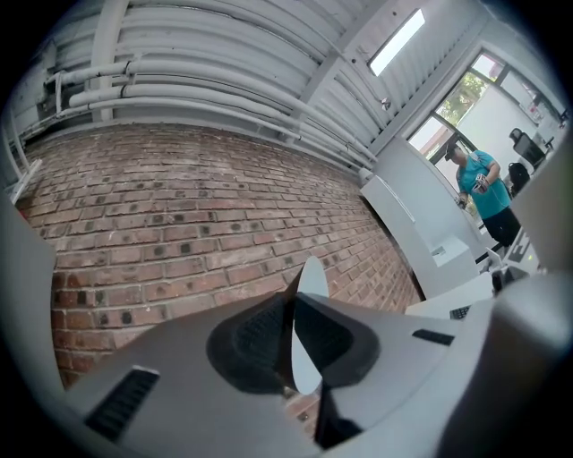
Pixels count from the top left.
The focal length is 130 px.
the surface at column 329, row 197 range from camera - 1.0m.
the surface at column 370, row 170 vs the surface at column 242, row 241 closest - The surface at column 242, row 241.
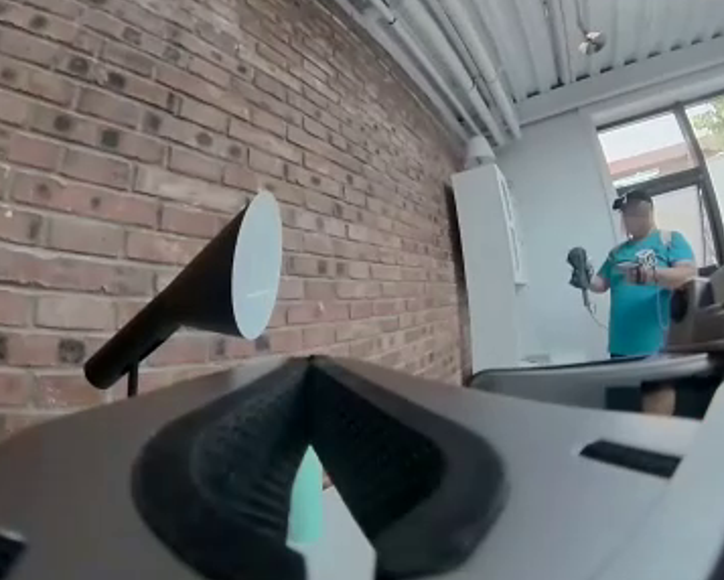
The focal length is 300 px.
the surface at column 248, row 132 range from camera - 0.6m.
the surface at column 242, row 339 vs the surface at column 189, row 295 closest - The surface at column 189, row 295.
